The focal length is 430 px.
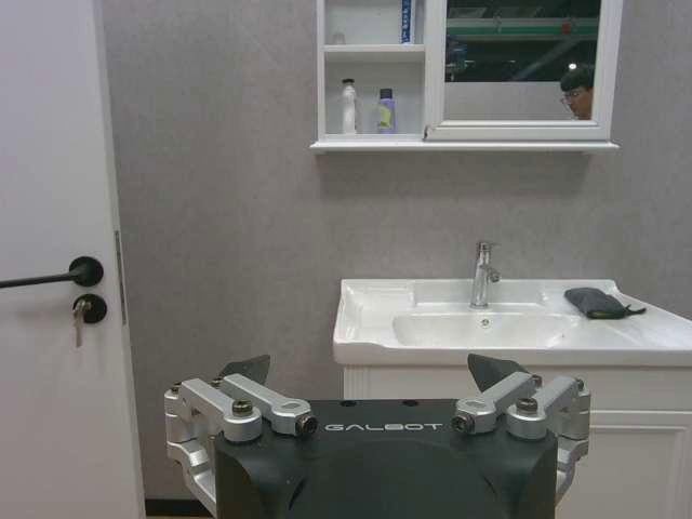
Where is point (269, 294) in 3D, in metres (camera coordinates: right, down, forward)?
(-0.235, 0.088, 1.290)

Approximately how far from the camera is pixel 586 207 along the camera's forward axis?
1220 mm

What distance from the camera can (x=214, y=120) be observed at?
1.213 meters

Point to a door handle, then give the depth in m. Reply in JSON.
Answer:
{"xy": [49, 276], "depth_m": 0.690}

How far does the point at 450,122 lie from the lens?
1084 mm

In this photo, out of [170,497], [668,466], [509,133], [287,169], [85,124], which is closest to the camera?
[85,124]

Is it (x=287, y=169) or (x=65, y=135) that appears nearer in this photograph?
(x=65, y=135)

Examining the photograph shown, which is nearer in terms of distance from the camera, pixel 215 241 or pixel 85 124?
pixel 85 124

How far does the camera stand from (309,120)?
3.951 feet

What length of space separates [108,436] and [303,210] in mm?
748

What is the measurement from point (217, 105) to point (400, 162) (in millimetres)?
545

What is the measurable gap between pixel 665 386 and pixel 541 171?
0.639 metres

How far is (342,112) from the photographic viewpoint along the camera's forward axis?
1.195m

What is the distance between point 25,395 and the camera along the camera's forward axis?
64.9 cm

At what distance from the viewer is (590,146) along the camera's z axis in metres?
1.082

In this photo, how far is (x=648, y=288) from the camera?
4.124ft

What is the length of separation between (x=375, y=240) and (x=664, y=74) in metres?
0.911

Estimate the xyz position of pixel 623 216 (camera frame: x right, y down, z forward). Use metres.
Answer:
(0.799, -0.142, 1.223)
